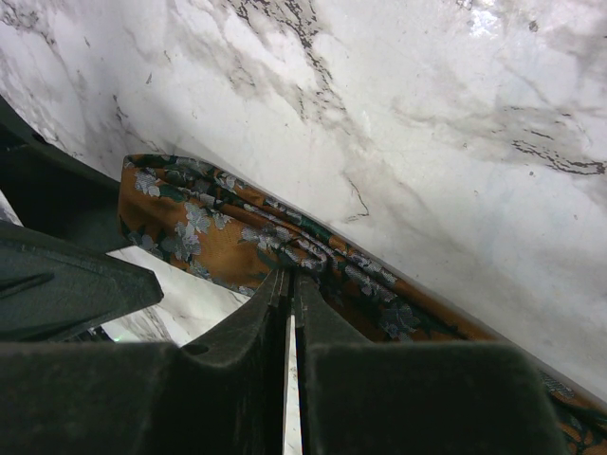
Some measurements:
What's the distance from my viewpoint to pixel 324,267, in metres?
About 0.14 m
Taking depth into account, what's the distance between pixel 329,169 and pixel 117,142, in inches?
About 6 in
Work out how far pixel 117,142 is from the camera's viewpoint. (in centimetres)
About 22 cm
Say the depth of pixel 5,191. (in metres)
About 0.17 m
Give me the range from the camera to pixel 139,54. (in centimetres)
About 18 cm
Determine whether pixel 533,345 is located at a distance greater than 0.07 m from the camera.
Yes
